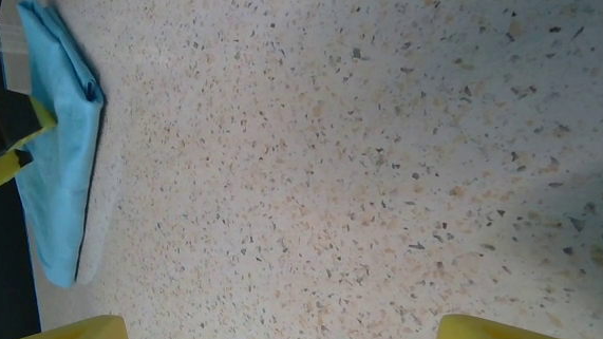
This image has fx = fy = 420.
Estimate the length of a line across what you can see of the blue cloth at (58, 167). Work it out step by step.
Actual size ≈ 28.7 cm
Edges: (57, 284), (61, 19)
Size in the image = sqrt((61 - 57)^2 + (284 - 19)^2) = 265 px
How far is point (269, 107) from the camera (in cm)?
18.1
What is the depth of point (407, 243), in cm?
13.5
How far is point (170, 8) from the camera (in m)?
0.241
